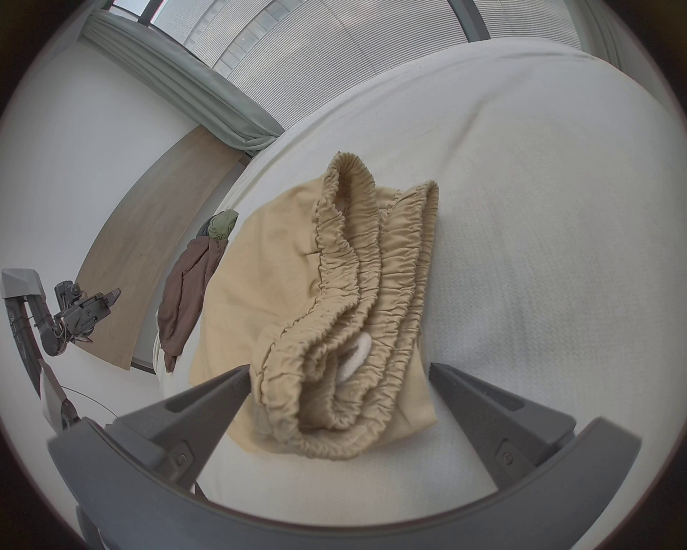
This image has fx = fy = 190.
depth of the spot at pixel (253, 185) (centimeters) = 53.2
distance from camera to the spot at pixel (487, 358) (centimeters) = 6.1
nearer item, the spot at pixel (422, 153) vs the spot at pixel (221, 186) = spot at pixel (422, 153)
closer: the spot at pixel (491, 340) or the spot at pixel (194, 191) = spot at pixel (491, 340)
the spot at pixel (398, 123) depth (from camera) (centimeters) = 19.5
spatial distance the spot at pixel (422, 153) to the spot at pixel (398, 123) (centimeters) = 10.4
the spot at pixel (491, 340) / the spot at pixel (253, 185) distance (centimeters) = 66.9
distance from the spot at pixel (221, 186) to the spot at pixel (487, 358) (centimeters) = 135.1
